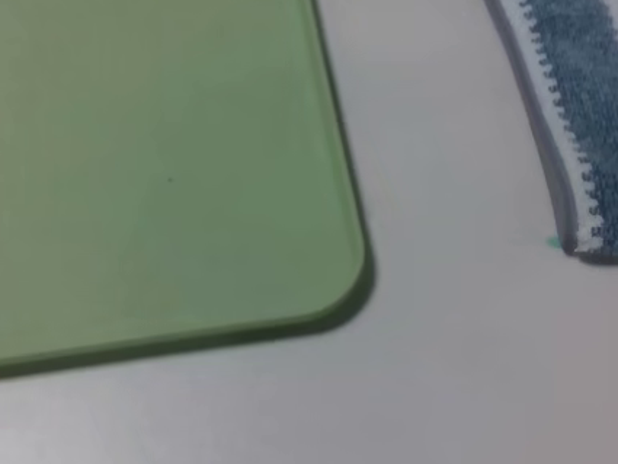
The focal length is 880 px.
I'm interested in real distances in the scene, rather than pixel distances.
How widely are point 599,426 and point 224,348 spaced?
5.82 inches

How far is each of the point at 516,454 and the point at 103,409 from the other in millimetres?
159

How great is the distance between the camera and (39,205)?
1.291ft

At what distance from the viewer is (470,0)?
1.508 feet

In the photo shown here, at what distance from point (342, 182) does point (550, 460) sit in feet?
0.47

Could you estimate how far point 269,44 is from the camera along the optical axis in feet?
1.46

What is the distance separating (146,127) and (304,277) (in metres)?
0.11

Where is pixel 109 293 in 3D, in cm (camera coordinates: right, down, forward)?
(-8.4, 2.6, 37.2)

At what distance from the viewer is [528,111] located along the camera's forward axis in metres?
0.42

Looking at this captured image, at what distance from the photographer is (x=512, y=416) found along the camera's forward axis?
13.77 inches

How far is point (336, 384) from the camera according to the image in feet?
1.17

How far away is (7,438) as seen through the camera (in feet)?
1.12

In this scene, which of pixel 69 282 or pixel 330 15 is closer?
pixel 69 282

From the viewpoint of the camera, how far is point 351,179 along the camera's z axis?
404 mm

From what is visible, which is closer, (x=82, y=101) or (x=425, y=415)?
(x=425, y=415)

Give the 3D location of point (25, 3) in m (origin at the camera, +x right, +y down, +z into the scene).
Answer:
(-0.149, -0.120, 0.457)

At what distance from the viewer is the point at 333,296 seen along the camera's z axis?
0.37 meters

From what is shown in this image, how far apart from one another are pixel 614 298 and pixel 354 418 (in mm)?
120

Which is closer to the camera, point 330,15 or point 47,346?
point 47,346

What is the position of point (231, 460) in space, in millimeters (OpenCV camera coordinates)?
(-29, 86, 339)

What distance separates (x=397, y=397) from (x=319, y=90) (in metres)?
0.16
